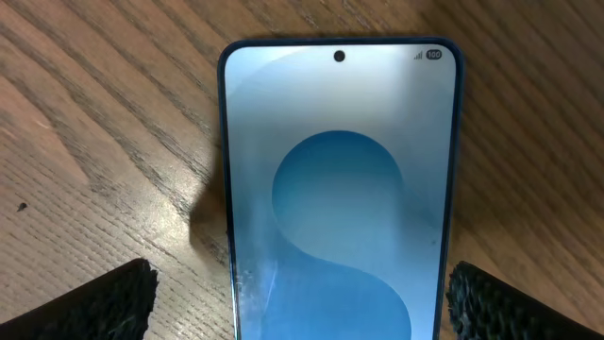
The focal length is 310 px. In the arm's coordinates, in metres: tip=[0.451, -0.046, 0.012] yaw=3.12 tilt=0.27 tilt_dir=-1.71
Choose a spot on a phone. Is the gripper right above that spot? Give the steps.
Phone: pixel (341, 105)
Spot straight below the gripper: (300, 260)
Gap right in the picture ≈ 0.012 m
Gap up in the picture ≈ 0.053 m
Picture right, in the arm's axes = (cos(yaw), sin(yaw)) = (cos(3.12), sin(3.12)) = (-1.000, 0.022)
Picture up, in the arm's axes = (-sin(yaw), cos(yaw)) = (-0.022, -1.000)
Move = gap right × picture right + gap up × picture up = 0.012 × (-1.000, 0.022) + 0.053 × (-0.022, -1.000) = (-0.013, -0.053) m
New position = tip + move = (0.451, -0.046) + (-0.013, -0.053) = (0.438, -0.099) m
Distance to move = √((-0.013)² + (-0.053)²) = 0.055 m
Lined up (within 0.02 m)? 0.055 ≥ 0.02, so no
